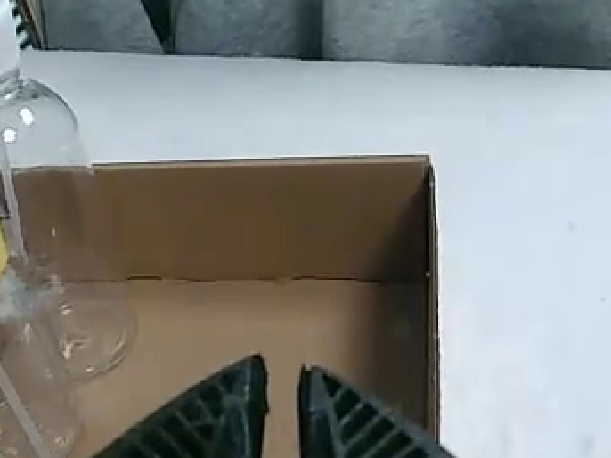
Q1. I'm checking: the point at 464,122 further than 10 in from the camera?
A1. yep

Q2. Which object has the greater depth, the point at 294,245 or the point at 414,134?
A2. the point at 414,134

Q3. In this picture, how far from the camera is the point at 499,407 in inches?
A3. roughly 11.2 in

Q4. How far does the point at 200,214 lie from the point of view of this shot in inches?
A4. roughly 12.1 in

Q5. What's the camera-distance offset of the point at 95,86 beyond the point at 252,316 in inches?
A5. roughly 7.6 in

